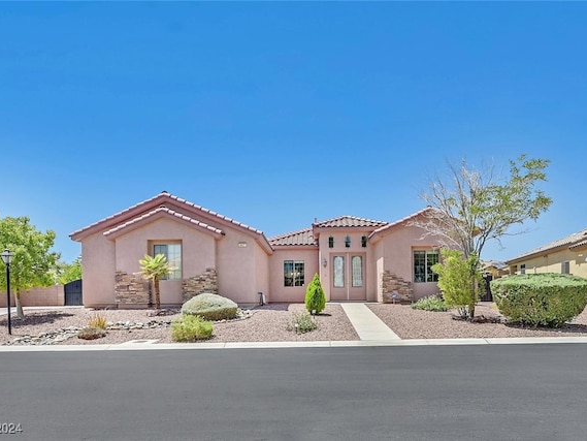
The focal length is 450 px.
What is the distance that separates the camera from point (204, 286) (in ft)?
62.7

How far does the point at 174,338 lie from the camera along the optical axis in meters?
11.9

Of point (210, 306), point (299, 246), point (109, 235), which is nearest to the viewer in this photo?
point (210, 306)

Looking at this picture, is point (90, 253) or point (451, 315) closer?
point (451, 315)

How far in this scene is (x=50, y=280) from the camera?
56.6 ft

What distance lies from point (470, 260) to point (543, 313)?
2.61m

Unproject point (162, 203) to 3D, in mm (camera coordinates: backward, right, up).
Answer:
(-21162, -6217, 784)

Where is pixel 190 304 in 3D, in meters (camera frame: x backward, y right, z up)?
(-15.61, -3.61, -2.92)

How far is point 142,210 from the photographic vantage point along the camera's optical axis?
21.0 m

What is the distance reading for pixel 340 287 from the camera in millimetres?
23967

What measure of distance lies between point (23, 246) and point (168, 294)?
19.2ft

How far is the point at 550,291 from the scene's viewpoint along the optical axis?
1245cm

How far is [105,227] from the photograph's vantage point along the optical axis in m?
20.5

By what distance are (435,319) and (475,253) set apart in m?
2.58

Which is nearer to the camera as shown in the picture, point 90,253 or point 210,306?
point 210,306

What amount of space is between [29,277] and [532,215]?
1813cm

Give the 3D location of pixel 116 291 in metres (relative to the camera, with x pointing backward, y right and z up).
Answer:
(-19.30, -7.68, -3.08)

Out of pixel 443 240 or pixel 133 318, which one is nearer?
pixel 133 318

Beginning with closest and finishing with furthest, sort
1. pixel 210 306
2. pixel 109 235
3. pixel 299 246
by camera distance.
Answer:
pixel 210 306, pixel 109 235, pixel 299 246

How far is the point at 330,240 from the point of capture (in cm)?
2387

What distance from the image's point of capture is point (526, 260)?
3558 centimetres

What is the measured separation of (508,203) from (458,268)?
9.96 feet

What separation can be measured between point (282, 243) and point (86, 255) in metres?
10.1
